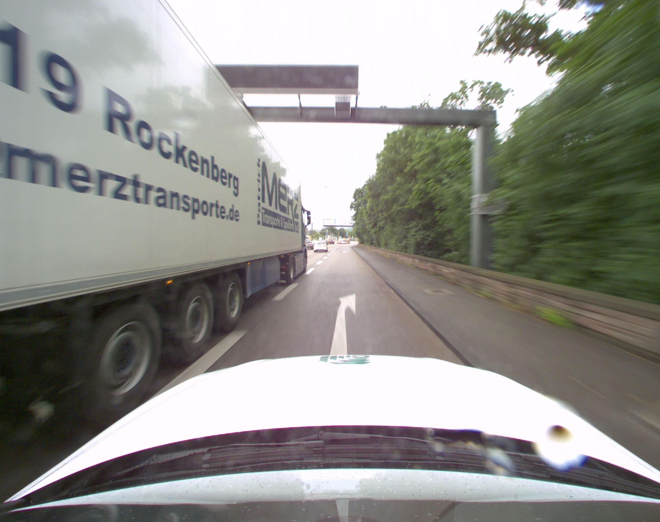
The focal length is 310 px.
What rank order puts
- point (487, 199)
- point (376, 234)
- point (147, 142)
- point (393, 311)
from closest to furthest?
point (147, 142)
point (393, 311)
point (487, 199)
point (376, 234)

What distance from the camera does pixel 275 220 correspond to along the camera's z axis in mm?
8051

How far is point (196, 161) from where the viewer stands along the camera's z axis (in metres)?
3.77

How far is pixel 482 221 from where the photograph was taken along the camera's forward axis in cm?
928

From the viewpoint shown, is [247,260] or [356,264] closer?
[247,260]

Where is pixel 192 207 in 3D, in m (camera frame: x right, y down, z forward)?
(-1.64, -0.64, 3.70)

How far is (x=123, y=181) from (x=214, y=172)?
1.92 m

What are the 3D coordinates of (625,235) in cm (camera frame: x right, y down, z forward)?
(456, -39, 457)

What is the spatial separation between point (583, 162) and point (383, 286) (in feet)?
20.0

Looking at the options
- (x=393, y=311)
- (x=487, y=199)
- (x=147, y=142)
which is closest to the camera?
(x=147, y=142)

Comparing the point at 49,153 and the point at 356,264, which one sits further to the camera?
the point at 356,264

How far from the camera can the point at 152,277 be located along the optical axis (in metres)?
2.98

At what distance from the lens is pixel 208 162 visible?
406cm

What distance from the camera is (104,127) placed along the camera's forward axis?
7.54ft

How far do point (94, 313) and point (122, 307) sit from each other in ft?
0.94

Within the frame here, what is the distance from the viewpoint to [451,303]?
22.3 ft

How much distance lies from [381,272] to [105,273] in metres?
11.9

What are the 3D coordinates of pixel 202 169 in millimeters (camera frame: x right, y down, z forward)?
(-1646, -1181, 3966)

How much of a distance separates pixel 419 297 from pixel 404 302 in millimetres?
487

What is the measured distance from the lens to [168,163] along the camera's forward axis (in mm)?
3200

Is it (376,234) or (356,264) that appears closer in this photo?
(356,264)

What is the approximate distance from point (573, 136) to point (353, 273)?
32.8 ft

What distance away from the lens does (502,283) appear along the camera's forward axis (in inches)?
267
